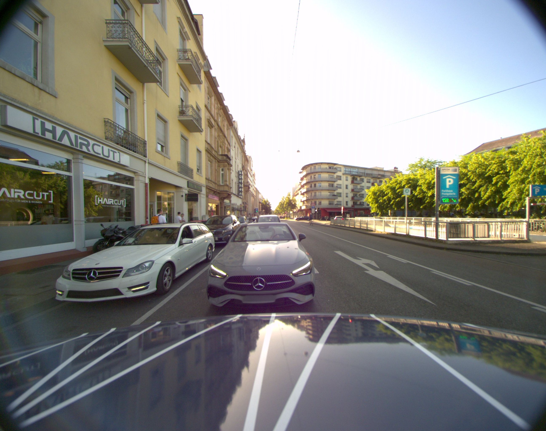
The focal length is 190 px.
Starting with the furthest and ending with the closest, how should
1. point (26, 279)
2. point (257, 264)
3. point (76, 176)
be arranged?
point (76, 176), point (26, 279), point (257, 264)

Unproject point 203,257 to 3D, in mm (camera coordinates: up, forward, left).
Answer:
(-1277, 6162, 2279)

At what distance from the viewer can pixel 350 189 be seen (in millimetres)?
65544

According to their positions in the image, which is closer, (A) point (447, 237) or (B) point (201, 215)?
(A) point (447, 237)

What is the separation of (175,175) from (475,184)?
27.3 metres

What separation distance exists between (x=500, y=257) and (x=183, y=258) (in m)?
11.4

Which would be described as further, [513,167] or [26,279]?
[513,167]

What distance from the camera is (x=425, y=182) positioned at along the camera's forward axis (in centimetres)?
2410

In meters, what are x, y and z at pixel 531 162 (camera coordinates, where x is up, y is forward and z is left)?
(3.85, 13.53, -18.18)

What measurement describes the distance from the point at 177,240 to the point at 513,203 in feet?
81.9

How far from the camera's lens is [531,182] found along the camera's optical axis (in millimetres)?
13435

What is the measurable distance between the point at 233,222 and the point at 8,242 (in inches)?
302

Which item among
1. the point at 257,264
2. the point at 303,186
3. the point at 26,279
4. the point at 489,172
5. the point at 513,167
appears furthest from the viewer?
the point at 303,186

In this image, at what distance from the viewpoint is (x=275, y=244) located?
5.08m

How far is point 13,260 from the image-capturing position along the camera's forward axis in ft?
16.8

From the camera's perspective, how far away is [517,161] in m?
15.3

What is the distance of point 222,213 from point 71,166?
19.1 metres

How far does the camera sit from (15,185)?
29.1ft

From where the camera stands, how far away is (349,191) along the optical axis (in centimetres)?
6543

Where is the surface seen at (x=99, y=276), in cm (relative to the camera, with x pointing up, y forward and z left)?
(-100, 328, 299)

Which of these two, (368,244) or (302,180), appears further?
(302,180)

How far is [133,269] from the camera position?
11.6ft

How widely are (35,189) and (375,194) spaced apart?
123 feet
